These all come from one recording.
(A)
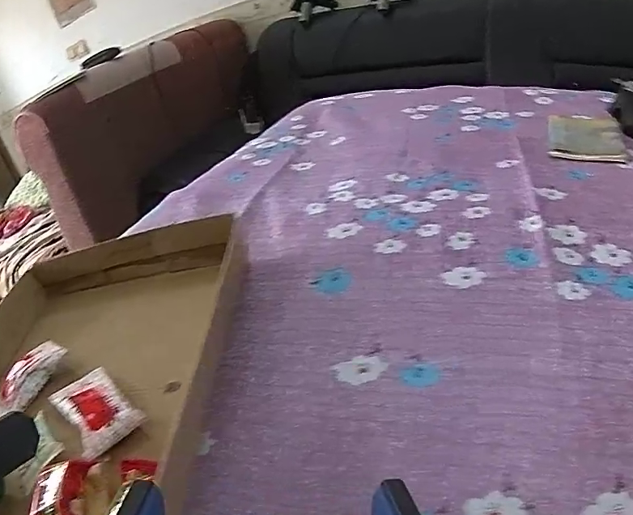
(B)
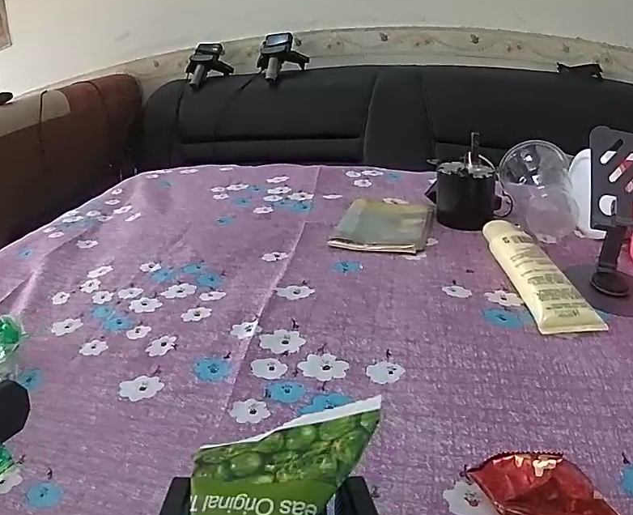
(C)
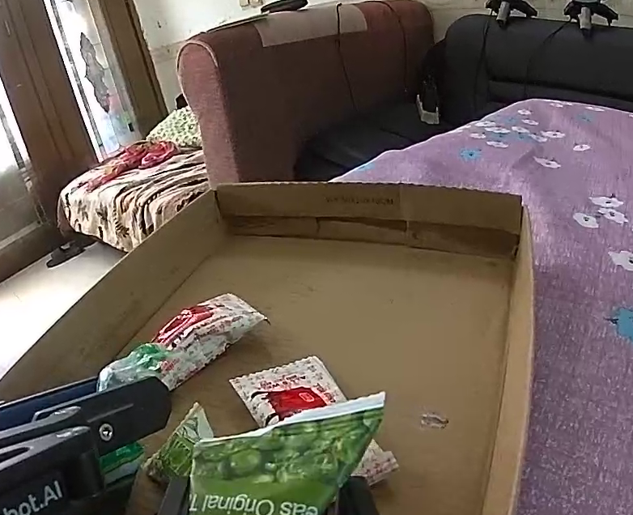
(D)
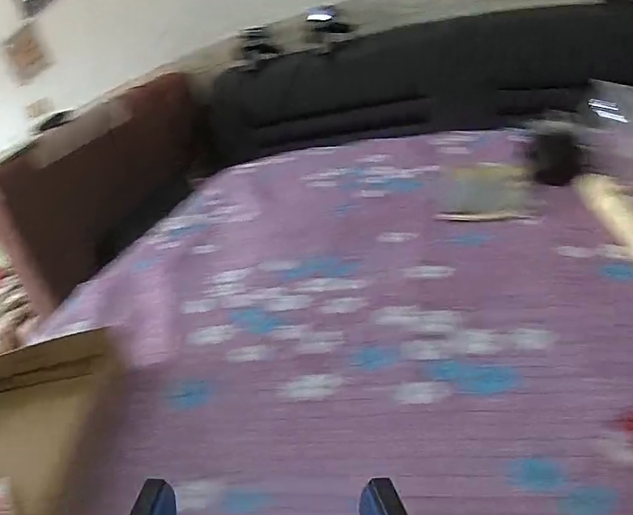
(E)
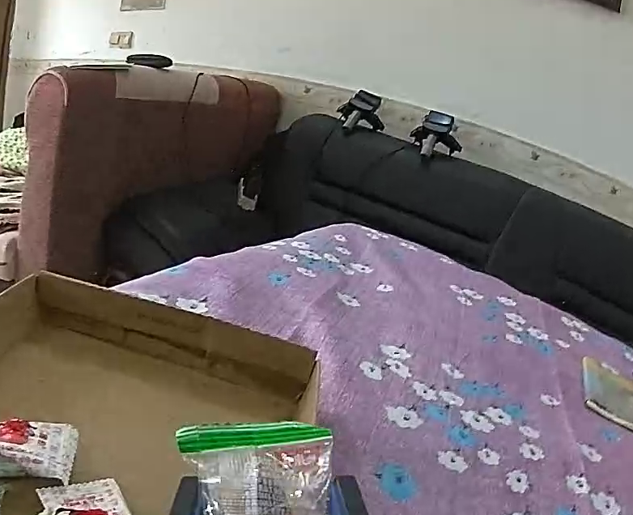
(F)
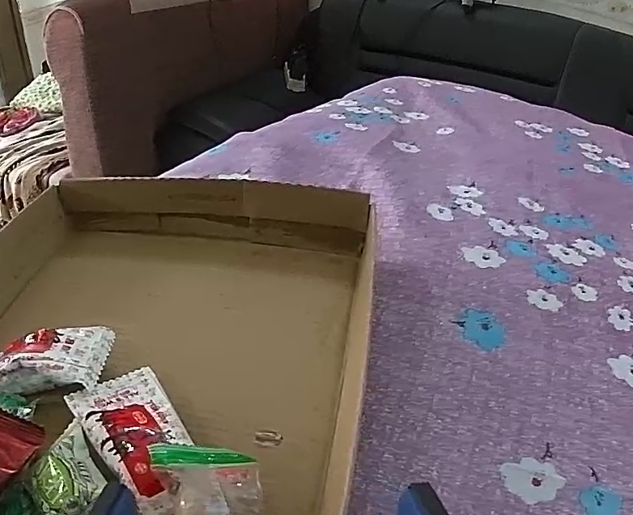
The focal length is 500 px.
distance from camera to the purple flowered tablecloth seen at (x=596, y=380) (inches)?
~8.4 in
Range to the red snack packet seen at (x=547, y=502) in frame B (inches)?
~6.0 in
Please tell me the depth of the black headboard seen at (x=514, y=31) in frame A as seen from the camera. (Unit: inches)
~49.3 in
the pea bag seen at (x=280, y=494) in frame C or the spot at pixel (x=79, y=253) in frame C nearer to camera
The pea bag seen at (x=280, y=494) in frame C
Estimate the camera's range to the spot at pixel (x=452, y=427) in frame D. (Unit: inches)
~9.5 in
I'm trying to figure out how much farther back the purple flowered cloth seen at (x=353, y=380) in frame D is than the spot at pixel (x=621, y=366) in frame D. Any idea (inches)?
~2.1 in
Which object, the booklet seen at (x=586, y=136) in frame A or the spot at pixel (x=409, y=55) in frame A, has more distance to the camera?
The spot at pixel (x=409, y=55) in frame A
